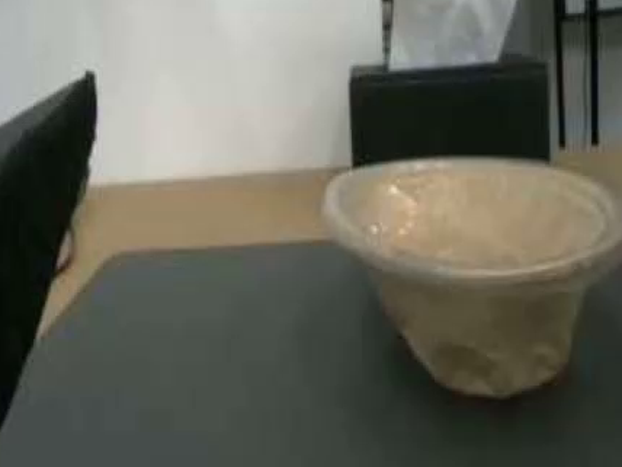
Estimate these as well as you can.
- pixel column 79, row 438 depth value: 36.7 cm.
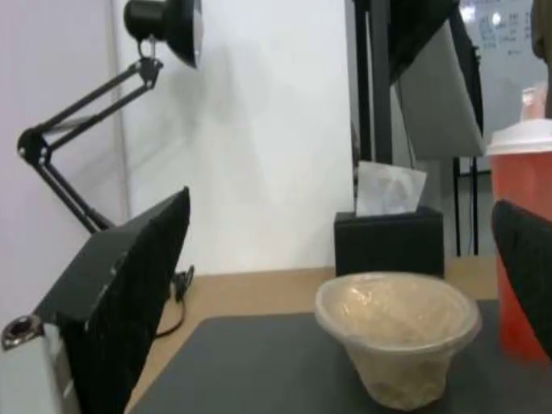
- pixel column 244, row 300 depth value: 71.3 cm.
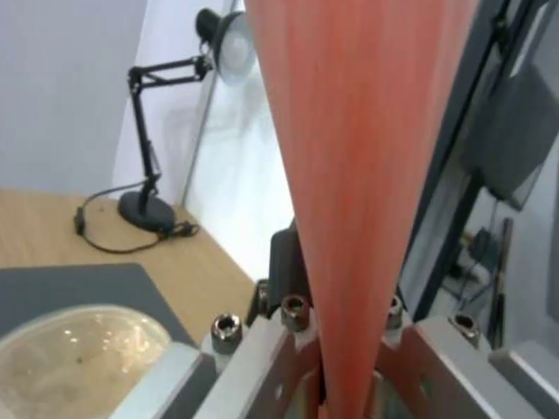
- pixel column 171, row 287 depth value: 74.0 cm.
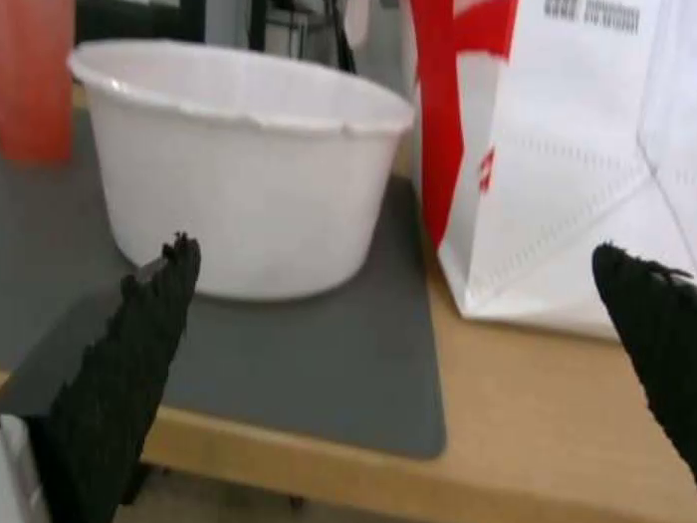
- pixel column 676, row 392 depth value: 9.3 cm.
